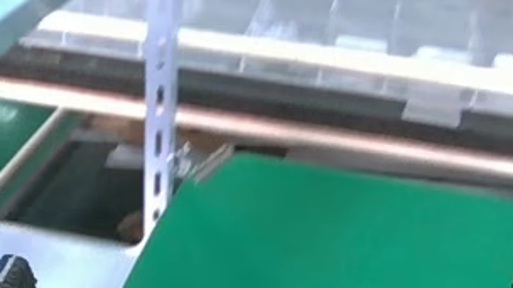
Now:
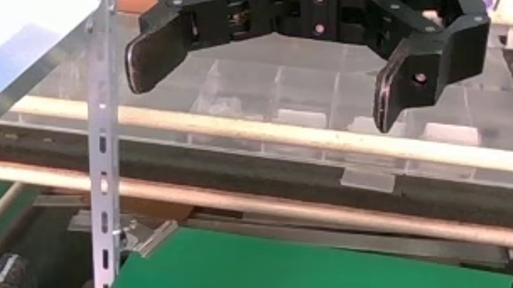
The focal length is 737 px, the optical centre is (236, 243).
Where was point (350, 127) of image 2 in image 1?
[413, 56]
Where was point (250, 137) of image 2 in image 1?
[307, 64]
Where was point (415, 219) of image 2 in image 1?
[481, 155]
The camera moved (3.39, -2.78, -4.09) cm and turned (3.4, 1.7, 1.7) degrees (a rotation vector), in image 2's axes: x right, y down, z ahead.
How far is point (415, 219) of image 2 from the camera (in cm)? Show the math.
Same point in image 1: (481, 155)
Lens distortion: small
Corrected for the turn = (481, 155) rotated by (-3.4, -1.7, -1.7) degrees = (454, 193)
Disparity in x = 454 - 415 = 39 px
Pixels from centre = 454 - 236 = 218 px
Depth = (focal length * move right - pixels from centre * move ahead) / disparity = (737 * 3.39 - 218 * (-4.09)) / 39 = (2498.43 - (-891.62)) / 39 = 3390.05 / 39 = 86.9 cm
